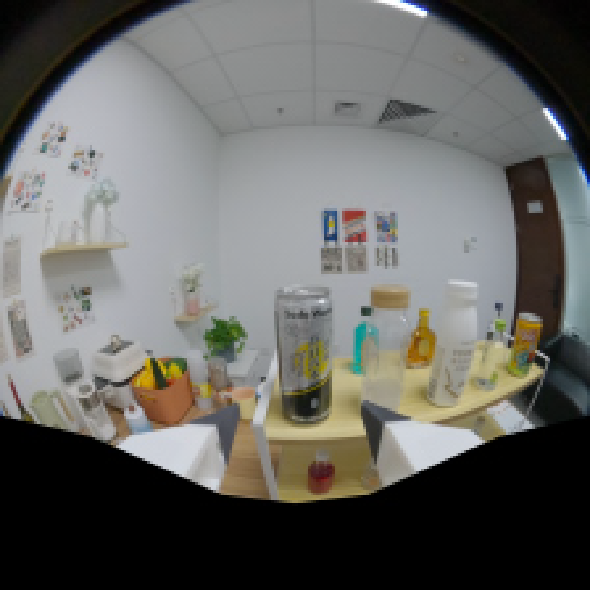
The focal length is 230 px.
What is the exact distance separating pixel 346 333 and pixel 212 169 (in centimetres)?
192.8

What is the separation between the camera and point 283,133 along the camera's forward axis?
178.2 centimetres

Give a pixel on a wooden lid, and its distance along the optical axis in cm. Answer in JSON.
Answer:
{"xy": [391, 296], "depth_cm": 19.4}

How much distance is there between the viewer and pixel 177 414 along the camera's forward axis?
23.66 inches

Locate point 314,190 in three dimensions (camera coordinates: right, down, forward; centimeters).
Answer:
(17.2, -93.3, 187.7)

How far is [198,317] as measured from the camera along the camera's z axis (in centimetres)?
132.7

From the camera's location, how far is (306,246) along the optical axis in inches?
77.46

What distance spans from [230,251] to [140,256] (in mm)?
1106

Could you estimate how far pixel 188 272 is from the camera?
4.296 ft

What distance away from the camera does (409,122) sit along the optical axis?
58.41 inches

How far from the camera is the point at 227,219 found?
6.447 feet

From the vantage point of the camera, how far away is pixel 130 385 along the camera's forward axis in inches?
22.51

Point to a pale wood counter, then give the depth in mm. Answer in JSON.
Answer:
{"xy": [417, 406], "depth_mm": 225}

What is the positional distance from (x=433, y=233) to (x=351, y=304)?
107.8 centimetres

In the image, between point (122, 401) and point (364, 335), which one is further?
point (122, 401)

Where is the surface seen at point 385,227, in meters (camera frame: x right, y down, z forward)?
(0.813, -0.618, 1.891)

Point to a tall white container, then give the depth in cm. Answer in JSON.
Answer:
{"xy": [456, 343], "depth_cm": 19.6}

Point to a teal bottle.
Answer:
(364, 338)

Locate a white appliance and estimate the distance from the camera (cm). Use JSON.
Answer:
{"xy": [117, 359], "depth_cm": 56.1}

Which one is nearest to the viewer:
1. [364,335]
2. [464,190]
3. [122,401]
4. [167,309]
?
[364,335]

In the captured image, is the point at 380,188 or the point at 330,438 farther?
the point at 380,188

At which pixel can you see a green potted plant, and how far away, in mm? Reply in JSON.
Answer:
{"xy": [225, 338], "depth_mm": 1372}

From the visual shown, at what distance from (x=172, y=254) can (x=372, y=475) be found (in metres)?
1.430
